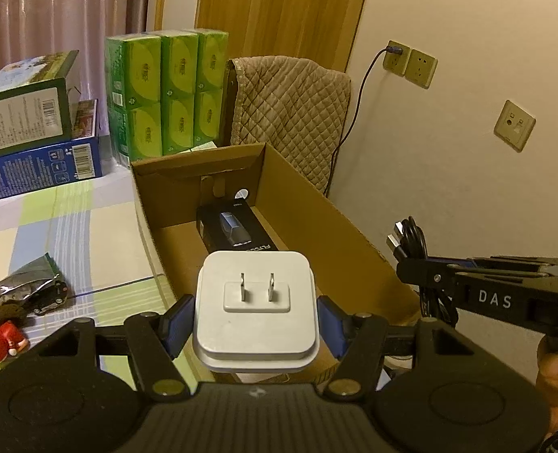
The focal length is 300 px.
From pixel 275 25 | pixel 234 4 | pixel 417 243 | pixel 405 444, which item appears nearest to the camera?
pixel 405 444

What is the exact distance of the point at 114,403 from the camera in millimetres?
48

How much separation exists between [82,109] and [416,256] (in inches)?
27.41

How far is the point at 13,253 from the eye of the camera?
342 mm

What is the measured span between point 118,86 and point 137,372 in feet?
1.767

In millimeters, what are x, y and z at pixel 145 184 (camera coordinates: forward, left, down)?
(389, 185, -59)

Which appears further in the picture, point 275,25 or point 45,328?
point 275,25

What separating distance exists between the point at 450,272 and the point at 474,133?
2.028 feet

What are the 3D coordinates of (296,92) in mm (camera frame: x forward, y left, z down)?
(788, -52, -374)

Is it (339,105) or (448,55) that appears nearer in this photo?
(448,55)

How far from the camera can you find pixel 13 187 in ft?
1.353

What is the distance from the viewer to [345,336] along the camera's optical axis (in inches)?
4.06

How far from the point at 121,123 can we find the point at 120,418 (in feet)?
1.872

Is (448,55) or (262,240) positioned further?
(448,55)

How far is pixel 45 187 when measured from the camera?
1.506 feet

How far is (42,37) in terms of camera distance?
85.0 centimetres

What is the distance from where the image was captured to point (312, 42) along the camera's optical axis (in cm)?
75.5

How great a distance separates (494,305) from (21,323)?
18.95 inches

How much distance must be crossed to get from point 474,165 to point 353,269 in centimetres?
51.0

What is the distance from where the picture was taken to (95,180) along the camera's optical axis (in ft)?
1.669

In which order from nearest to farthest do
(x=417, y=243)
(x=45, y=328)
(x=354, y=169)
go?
(x=417, y=243)
(x=45, y=328)
(x=354, y=169)

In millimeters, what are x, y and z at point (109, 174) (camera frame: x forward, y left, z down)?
(530, 338, -105)

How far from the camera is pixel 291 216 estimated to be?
45.4 centimetres
